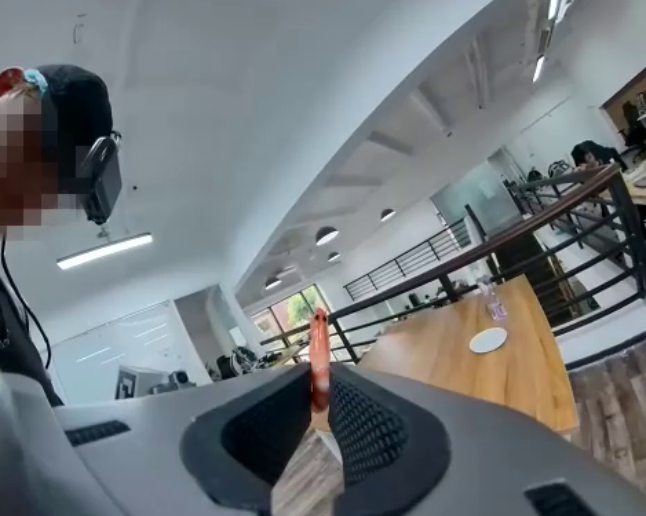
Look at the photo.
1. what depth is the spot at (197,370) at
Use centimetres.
232.0 centimetres
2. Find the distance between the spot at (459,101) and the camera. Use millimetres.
3303 millimetres
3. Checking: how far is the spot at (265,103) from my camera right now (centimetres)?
168.1 centimetres
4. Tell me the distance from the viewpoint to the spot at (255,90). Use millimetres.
1686 millimetres
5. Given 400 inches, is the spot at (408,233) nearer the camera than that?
yes
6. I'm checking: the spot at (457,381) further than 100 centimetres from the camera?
no
